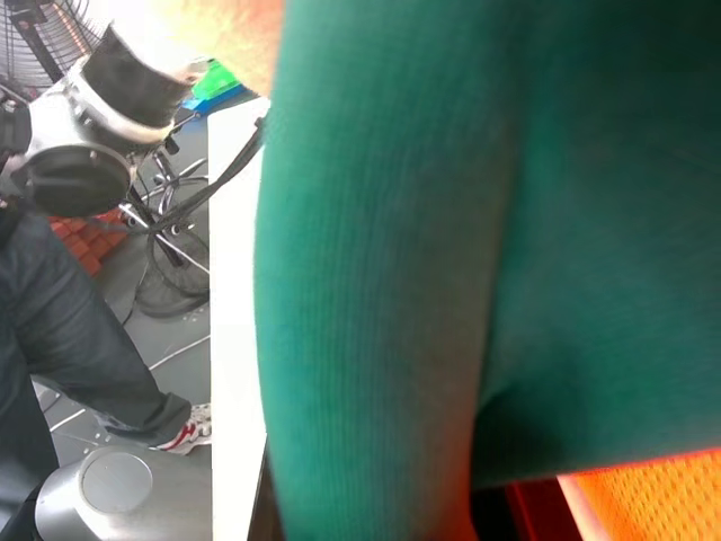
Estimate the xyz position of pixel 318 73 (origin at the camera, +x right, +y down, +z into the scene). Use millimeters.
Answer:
(-4, -21, 48)

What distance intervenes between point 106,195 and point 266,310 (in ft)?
0.877

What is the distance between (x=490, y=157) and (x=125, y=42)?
25.8 centimetres

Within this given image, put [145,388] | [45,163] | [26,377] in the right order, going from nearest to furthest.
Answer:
[45,163]
[26,377]
[145,388]

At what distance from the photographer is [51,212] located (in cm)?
27.0

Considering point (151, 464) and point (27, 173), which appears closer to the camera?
point (27, 173)

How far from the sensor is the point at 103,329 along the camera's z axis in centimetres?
82.4

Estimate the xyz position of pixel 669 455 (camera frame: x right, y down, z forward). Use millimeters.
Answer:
(44, 26, 61)

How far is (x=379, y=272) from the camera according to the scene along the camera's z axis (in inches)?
1.90

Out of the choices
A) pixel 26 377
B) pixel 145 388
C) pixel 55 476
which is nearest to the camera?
pixel 55 476

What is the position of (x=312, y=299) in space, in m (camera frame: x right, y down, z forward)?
(-0.005, 0.003, 0.049)

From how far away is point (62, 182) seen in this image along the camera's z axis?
0.260m

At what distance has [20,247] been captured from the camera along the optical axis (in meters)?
0.654

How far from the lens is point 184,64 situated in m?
0.246

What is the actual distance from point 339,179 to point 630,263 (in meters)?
0.037

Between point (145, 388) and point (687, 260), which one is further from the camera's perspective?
point (145, 388)

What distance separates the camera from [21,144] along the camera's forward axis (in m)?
0.253

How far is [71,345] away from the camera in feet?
2.475

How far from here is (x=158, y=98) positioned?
255mm

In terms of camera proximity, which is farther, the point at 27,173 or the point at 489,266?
the point at 27,173

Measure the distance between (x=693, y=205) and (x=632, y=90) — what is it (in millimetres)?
15

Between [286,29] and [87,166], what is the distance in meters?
0.258

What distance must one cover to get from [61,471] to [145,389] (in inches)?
27.03
